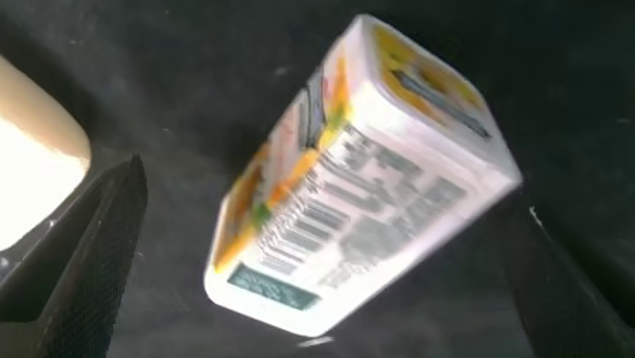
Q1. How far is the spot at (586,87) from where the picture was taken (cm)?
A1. The spot at (586,87) appears at a camera distance of 13.0 centimeters.

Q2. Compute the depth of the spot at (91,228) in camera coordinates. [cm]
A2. The distance from the camera to the spot at (91,228) comes out to 9.4 centimeters.

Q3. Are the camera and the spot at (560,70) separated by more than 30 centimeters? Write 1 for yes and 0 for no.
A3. 0

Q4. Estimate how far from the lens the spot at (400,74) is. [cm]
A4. From the viewpoint of this photo, the spot at (400,74) is 10.0 centimeters away.

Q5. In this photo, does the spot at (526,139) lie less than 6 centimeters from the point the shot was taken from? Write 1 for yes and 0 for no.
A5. 0

